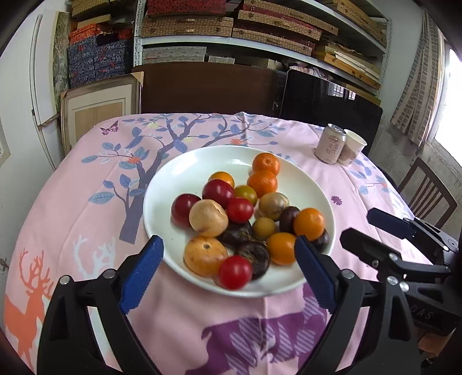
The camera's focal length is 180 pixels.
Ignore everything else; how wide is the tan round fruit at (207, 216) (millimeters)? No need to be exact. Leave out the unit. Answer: 39
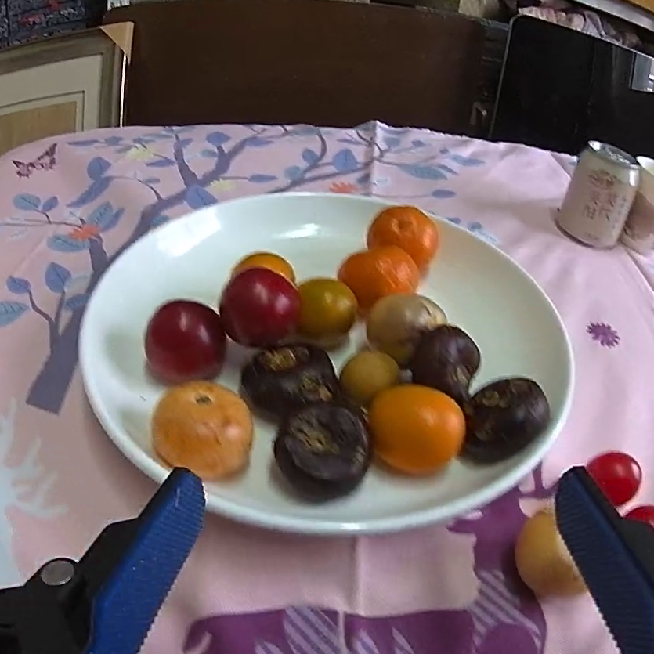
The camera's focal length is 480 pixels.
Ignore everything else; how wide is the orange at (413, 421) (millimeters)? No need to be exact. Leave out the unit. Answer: 39
